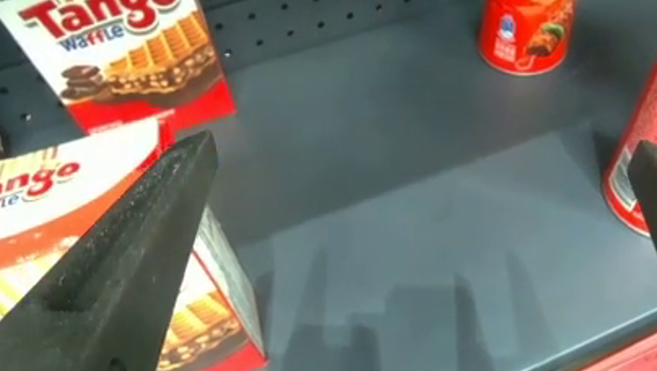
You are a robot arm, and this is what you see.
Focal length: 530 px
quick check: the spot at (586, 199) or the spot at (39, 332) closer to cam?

The spot at (39, 332)

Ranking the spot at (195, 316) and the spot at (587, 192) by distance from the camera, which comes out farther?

The spot at (587, 192)

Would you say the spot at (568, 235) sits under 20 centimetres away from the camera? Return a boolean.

False

